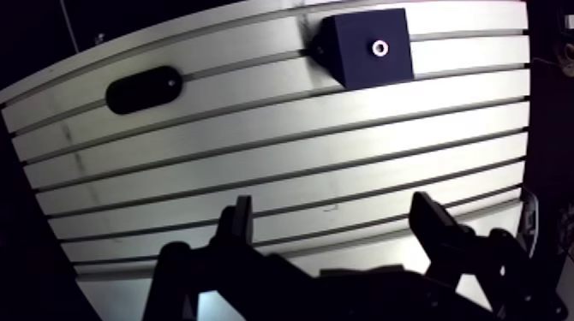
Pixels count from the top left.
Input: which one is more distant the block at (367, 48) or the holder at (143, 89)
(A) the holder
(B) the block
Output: (A)
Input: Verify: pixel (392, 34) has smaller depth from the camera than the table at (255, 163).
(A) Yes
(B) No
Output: (A)
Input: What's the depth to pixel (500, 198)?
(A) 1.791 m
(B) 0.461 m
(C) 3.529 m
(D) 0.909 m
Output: (B)
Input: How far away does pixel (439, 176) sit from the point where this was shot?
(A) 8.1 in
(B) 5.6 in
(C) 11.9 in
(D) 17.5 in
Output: (D)
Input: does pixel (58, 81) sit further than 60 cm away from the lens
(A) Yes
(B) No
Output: (B)
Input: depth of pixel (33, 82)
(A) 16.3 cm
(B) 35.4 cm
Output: (B)
